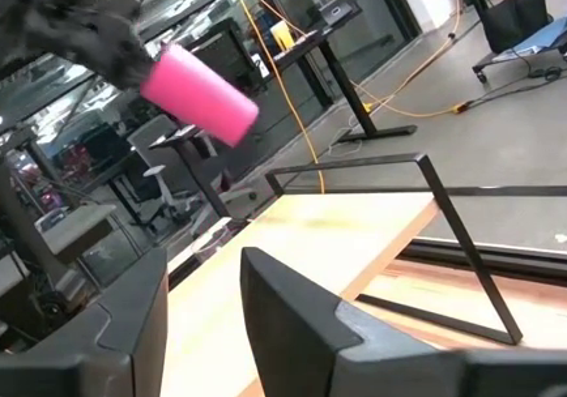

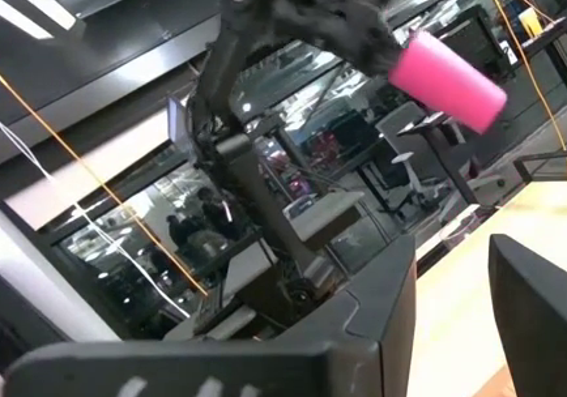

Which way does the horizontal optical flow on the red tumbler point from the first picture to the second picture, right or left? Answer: right
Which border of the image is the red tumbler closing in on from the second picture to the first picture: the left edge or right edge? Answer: left edge
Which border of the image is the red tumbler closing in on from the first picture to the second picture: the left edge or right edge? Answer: right edge
